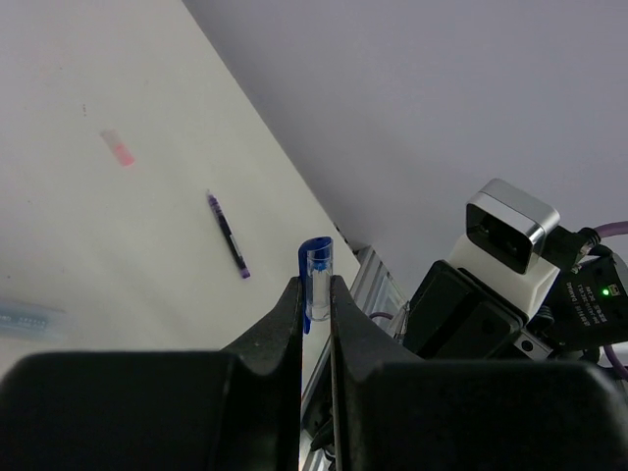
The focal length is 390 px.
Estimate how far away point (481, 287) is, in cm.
22.6
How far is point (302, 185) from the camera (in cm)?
68.4
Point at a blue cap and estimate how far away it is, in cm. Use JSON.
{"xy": [316, 280], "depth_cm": 14.0}
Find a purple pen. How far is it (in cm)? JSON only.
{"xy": [228, 235], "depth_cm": 49.1}
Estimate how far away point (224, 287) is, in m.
0.462
